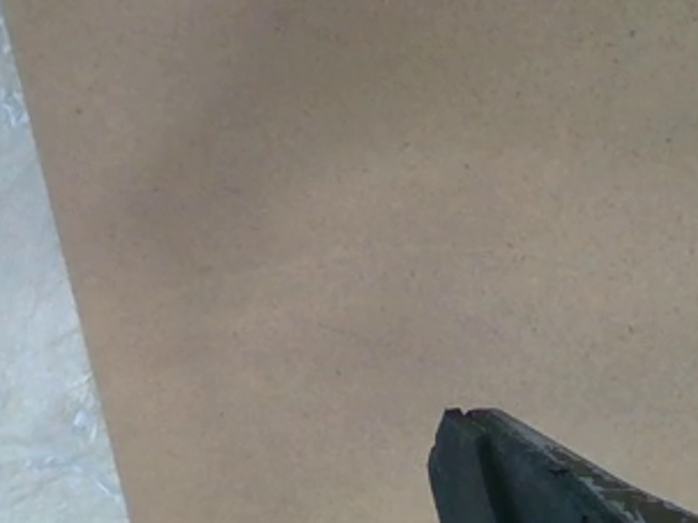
Need depth of point (459, 284) from the camera.
(a) 8.7 inches
(b) 6.0 inches
-> a
From the camera's point of view, which is nearer: point (639, 238) or point (328, 491)?
(a) point (328, 491)
(b) point (639, 238)
-> b
Report the depth value at point (187, 270).
(a) 9.1 inches
(b) 6.3 inches
(c) 18.9 inches
(d) 13.1 inches
-> a
Guess how far point (58, 372) is from the lens.
(a) 15.8 inches
(b) 26.0 inches
(c) 9.7 inches
-> c
Camera-to-point (595, 443) range?
(a) 8.9 inches
(b) 23.2 inches
(c) 14.4 inches
-> a
How much distance separates the camera from point (360, 190)?
(a) 8.5 inches
(b) 5.4 inches
(c) 13.6 inches
(d) 3.4 inches
-> a
